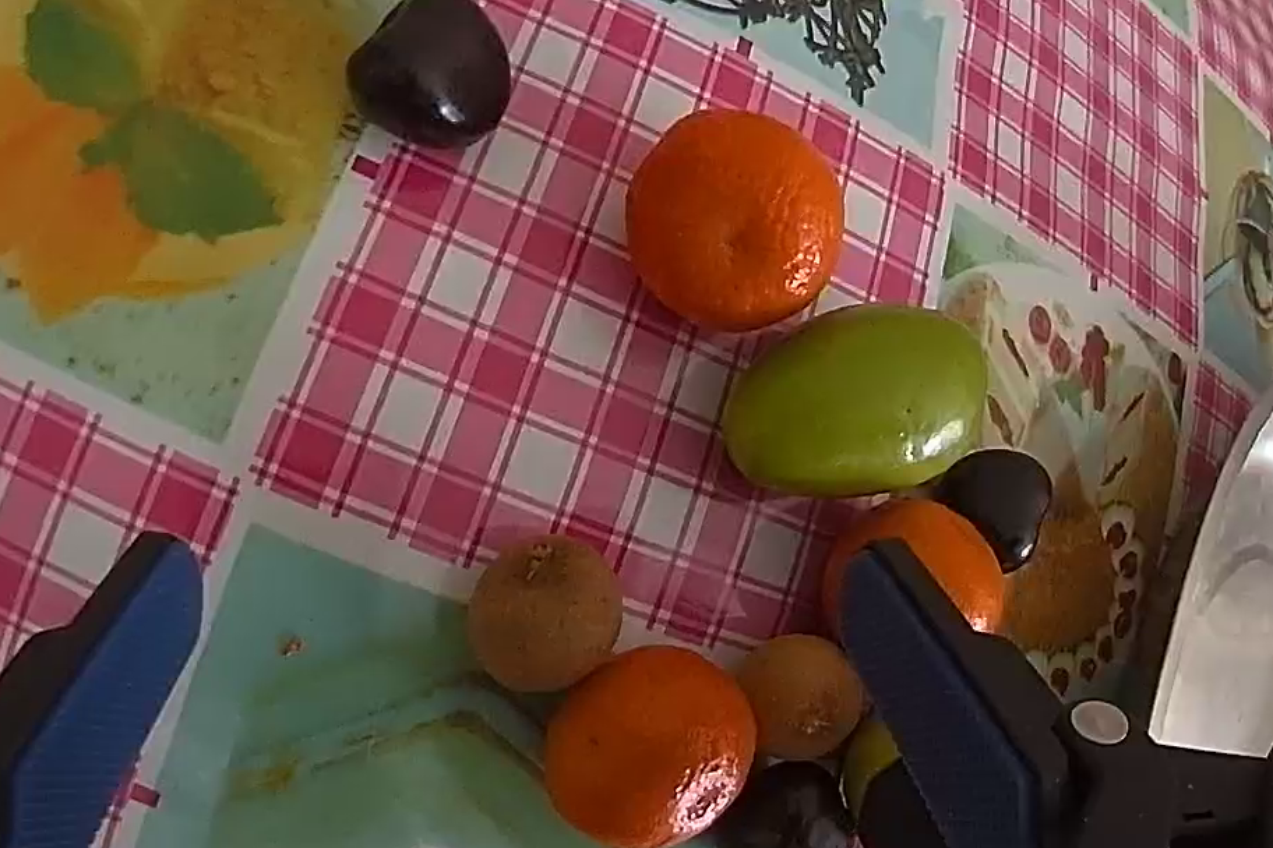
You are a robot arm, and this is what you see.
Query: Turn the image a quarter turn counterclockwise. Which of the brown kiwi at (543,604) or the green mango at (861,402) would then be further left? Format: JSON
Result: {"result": "the green mango"}
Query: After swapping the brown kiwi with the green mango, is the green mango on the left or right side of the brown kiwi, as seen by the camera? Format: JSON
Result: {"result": "left"}
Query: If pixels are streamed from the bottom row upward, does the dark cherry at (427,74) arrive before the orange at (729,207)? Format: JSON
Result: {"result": "no"}
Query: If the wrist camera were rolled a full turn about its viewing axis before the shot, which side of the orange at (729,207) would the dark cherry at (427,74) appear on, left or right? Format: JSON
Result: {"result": "left"}
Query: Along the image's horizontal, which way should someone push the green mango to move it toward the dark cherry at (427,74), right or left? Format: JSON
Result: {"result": "left"}
